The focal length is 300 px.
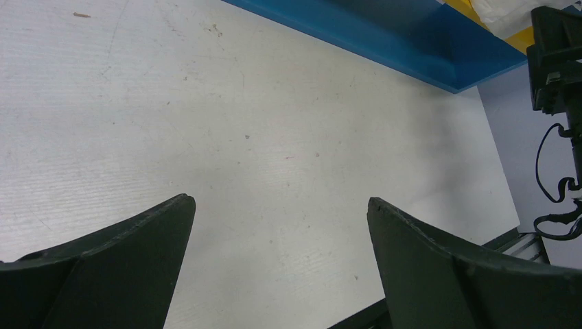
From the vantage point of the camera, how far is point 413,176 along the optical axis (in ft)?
1.502

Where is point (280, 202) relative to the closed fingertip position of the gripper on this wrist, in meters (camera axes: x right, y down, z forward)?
(-0.005, 0.021, 0.177)

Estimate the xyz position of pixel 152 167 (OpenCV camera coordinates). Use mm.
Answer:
(-123, -1, 267)

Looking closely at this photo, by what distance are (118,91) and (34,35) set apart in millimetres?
73

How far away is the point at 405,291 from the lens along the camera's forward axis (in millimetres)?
100

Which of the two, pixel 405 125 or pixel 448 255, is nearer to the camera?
pixel 448 255

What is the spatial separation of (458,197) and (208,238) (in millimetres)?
434

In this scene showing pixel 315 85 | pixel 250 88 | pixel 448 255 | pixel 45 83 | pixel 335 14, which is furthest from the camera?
pixel 335 14

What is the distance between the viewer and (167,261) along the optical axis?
0.118 m

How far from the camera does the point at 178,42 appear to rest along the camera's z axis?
0.306 meters

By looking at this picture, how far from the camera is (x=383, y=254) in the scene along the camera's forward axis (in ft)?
0.404

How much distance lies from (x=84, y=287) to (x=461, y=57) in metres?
0.672

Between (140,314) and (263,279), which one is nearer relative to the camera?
(140,314)

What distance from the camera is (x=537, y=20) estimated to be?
0.326 meters

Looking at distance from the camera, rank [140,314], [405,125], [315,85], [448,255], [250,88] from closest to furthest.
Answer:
[448,255] < [140,314] < [250,88] < [315,85] < [405,125]

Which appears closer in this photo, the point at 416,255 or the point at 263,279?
the point at 416,255

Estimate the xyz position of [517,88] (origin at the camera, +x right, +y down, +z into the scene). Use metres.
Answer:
(0.490, -0.171, 0.629)

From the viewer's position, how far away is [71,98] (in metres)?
0.245

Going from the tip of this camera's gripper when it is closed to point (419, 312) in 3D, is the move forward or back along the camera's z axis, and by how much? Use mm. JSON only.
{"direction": "back", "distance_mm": 60}

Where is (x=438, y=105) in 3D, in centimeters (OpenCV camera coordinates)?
(27.3, -11.6, 54.1)

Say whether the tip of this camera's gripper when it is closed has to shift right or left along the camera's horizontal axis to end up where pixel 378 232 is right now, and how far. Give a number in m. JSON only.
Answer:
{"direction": "right", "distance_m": 0.044}

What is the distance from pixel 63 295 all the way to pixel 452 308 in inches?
3.54

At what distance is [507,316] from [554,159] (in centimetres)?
72.7

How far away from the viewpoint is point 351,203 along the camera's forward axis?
0.381 metres

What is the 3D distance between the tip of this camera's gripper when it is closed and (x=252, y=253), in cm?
16.6

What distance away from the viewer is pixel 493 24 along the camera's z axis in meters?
0.362

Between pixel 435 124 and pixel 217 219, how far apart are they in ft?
1.390
